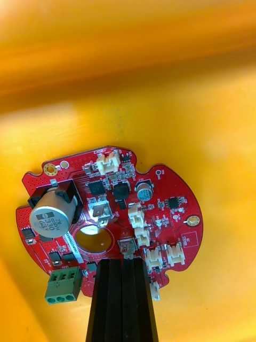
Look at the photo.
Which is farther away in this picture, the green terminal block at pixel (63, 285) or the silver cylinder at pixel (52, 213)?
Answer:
The green terminal block.
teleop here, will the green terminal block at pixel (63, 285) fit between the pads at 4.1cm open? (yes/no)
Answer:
Yes.
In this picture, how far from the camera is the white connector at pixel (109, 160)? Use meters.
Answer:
~0.090m.
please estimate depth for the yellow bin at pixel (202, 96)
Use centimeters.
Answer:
~9.3cm.
